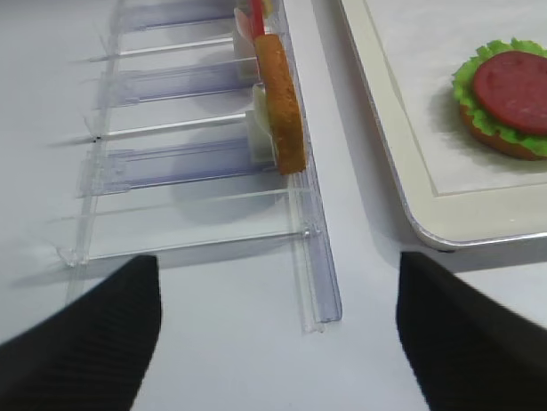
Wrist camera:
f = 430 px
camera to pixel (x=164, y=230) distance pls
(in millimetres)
359

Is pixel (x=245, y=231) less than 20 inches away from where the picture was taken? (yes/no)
yes

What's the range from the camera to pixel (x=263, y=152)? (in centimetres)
35.4

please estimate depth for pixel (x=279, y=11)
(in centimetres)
48.8

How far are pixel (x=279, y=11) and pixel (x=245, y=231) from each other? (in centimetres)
27.8

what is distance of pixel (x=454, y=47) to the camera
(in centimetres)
45.1

